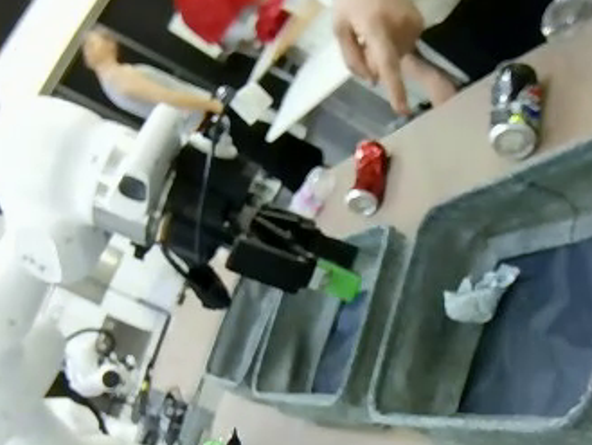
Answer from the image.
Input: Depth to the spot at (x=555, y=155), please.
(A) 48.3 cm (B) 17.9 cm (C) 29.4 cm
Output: A
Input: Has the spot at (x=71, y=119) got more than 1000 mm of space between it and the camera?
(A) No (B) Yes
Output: A
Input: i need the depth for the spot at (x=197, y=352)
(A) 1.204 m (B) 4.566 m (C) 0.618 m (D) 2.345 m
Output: D
